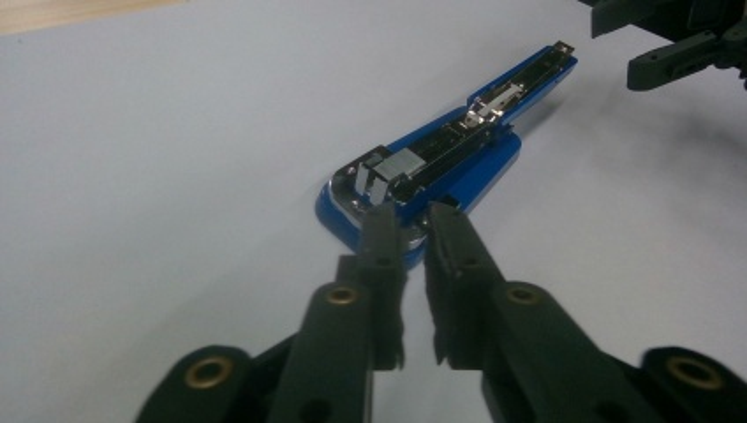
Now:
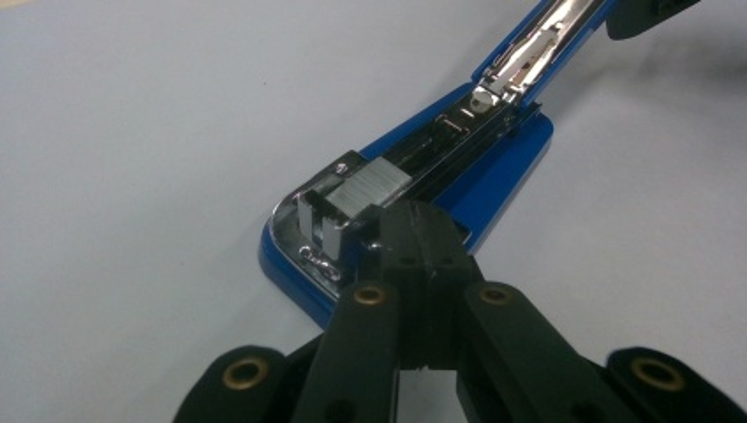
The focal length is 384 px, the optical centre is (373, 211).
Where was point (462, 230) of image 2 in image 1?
[454, 201]
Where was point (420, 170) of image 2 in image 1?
[430, 158]
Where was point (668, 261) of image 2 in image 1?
[591, 239]
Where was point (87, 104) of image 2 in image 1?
[178, 95]
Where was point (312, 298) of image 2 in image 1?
[355, 235]
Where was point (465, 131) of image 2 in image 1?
[462, 136]
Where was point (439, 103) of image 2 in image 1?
[441, 118]
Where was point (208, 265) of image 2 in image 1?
[280, 212]
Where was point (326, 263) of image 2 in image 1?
[368, 212]
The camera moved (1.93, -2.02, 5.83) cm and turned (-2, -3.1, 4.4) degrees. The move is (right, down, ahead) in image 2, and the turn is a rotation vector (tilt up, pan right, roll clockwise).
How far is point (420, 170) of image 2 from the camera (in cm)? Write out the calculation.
Same point in image 1: (430, 158)
Lens distortion: small
With the camera's turn undone = (430, 158) rotated by (2, 3.1, -4.4) degrees = (447, 139)
Disparity in y = 139 - 170 = -31 px
Pixels from centre = 139 - 211 = -72 px
Depth = (focal length * move down - pixels from centre * move ahead) / disparity = (384 * (-2.02) - (-72) * 5.83) / (-31) = (-775.68 - (-419.76)) / (-31) = -355.92 / (-31) = 11.5 cm
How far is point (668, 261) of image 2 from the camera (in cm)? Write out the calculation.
Same point in image 1: (591, 239)
Lens distortion: small
With the camera's turn undone = (591, 239) rotated by (2, 3.1, -4.4) degrees = (620, 208)
Disparity in y = 208 - 261 = -53 px
Pixels from centre = 208 - 211 = -3 px
Depth = (focal length * move down - pixels from centre * move ahead) / disparity = (384 * (-2.02) - (-3) * 5.83) / (-53) = (-775.68 - (-17.49)) / (-53) = -758.19 / (-53) = 14.3 cm
